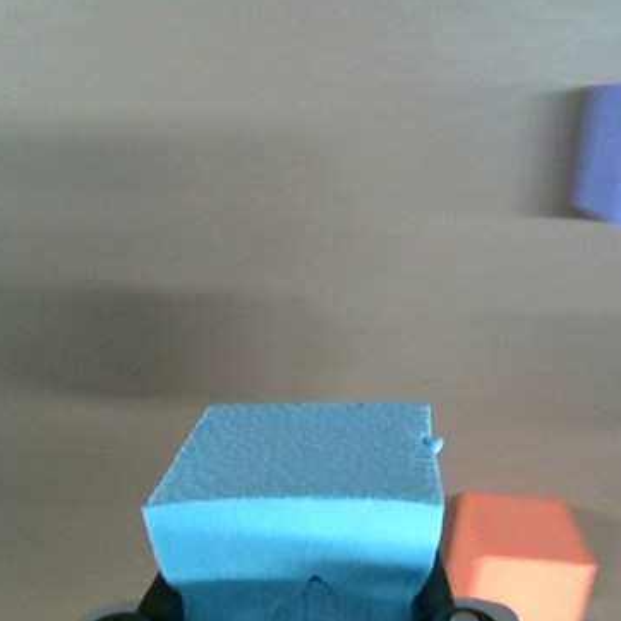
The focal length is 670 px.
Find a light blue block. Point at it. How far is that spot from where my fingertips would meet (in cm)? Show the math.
Where the fingertips would meet: pixel (307, 565), depth ≈ 16.4 cm
Light blue block: pixel (295, 513), depth ≈ 12.9 cm
Forward = object depth - fingertip depth = 12.9 - 16.4 = -3.5 cm
Right of the fingertips ≈ 0.0 cm
Down from the fingertips ≈ -2.3 cm
Straight-line distance = √(forward² + right² + down²) = √((-3.5)² + 0.0² + (-2.3)²) = 4.2 cm
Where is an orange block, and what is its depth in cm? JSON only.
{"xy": [515, 553], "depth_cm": 36.2}
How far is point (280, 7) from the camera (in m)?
0.310
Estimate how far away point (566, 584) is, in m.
0.353
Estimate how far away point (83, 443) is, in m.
0.392
